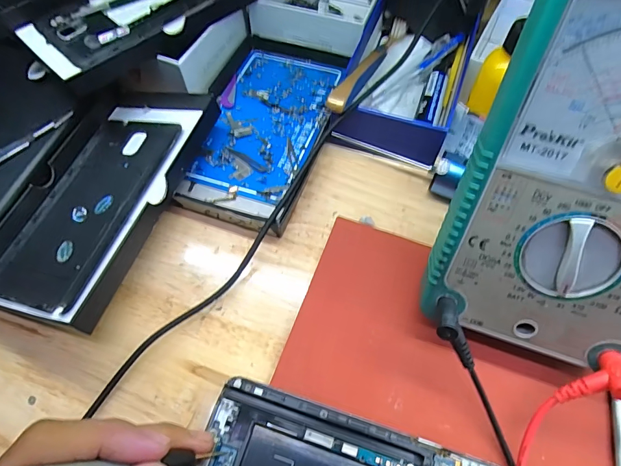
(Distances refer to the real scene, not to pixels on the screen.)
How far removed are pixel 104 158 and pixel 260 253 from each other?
14.2cm

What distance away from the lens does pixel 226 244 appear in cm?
26.9

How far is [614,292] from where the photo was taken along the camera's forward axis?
0.18 meters

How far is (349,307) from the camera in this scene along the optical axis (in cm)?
23.9

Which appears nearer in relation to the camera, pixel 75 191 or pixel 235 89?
pixel 75 191

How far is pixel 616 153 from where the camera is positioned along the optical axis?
0.516ft

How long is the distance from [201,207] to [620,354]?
9.71 inches

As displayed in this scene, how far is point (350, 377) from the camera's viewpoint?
8.58 inches

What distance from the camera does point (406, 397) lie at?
0.703 ft

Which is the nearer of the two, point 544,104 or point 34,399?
point 544,104

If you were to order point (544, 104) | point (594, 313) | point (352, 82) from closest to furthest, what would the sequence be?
point (544, 104)
point (594, 313)
point (352, 82)

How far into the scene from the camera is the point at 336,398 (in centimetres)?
21.2

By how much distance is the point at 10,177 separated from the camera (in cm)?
27.0

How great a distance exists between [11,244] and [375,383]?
0.25 m

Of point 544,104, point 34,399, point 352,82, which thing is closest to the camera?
point 544,104

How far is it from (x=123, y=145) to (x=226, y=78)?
0.10 meters

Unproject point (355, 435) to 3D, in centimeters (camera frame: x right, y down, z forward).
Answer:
(2.2, 10.2, 20.1)

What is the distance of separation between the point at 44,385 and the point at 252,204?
162 millimetres

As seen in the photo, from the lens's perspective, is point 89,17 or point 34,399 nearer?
point 34,399

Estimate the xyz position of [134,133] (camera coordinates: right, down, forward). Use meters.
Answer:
(-0.133, -0.075, 0.303)

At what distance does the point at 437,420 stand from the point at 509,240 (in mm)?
101

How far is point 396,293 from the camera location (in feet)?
0.80

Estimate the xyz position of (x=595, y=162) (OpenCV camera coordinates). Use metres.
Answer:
(0.115, -0.028, 0.161)
